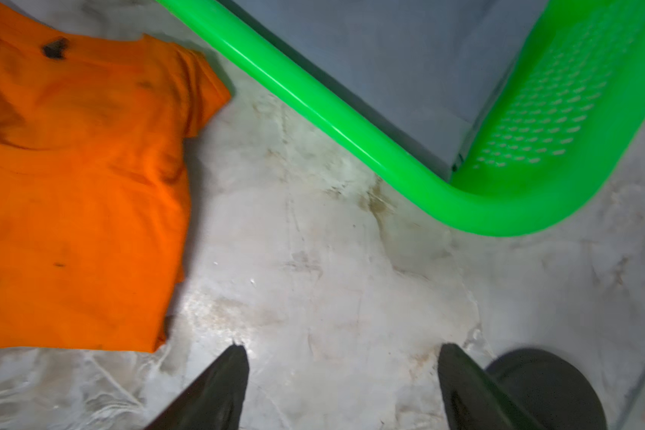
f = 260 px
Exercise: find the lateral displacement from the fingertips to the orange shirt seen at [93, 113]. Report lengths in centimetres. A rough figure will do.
left 19 cm

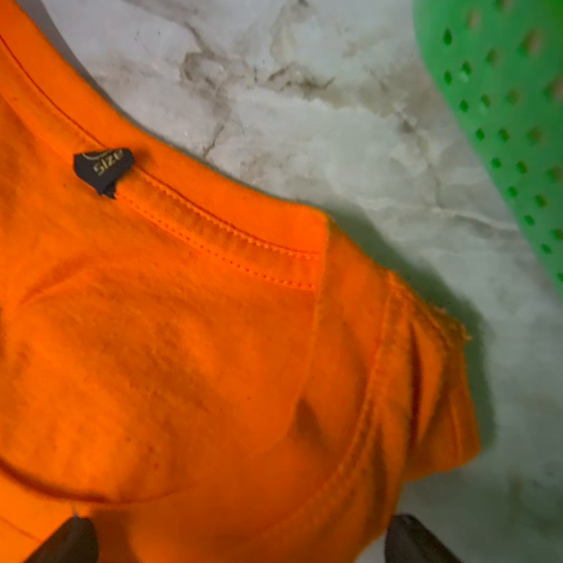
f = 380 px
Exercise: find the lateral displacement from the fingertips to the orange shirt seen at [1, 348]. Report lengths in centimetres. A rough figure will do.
left 8 cm

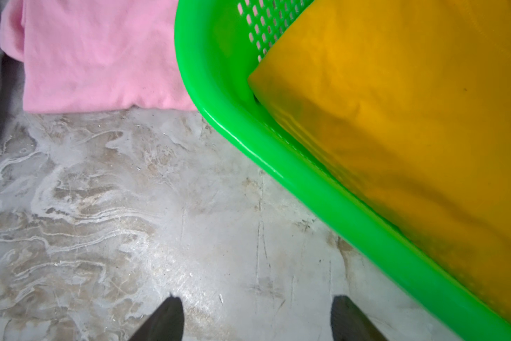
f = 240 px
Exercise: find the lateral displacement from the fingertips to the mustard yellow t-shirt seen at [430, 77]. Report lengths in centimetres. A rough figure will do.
right 13 cm

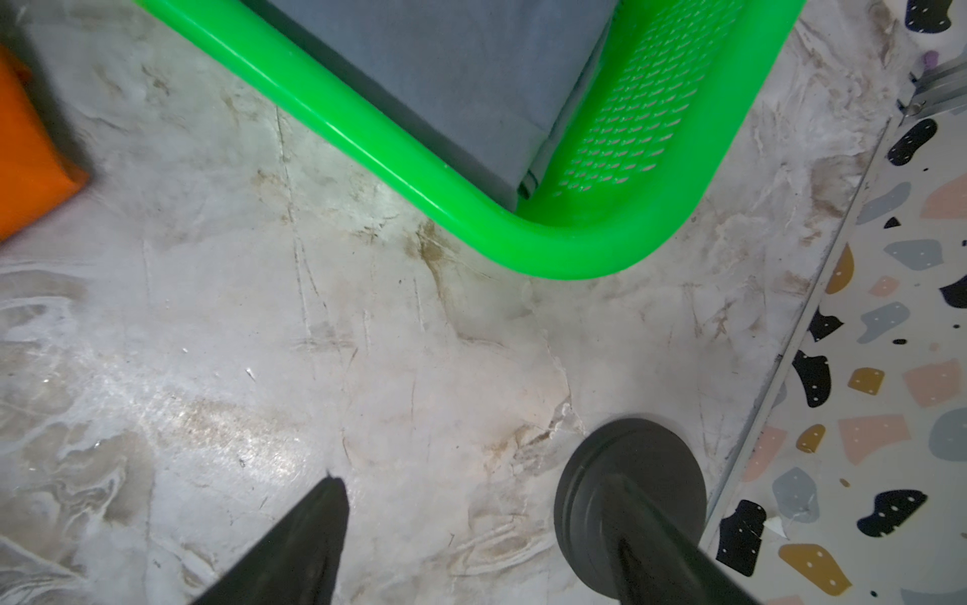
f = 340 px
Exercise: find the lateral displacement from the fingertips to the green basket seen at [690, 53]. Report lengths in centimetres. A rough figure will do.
right 10 cm

